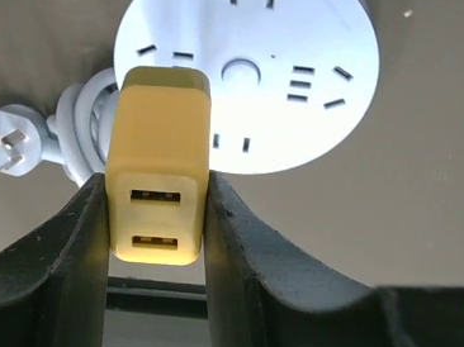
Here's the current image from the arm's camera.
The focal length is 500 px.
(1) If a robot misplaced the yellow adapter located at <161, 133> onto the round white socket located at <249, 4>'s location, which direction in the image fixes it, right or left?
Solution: Left.
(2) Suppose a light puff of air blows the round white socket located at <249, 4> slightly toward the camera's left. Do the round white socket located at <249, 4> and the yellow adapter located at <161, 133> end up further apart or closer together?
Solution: Closer together.
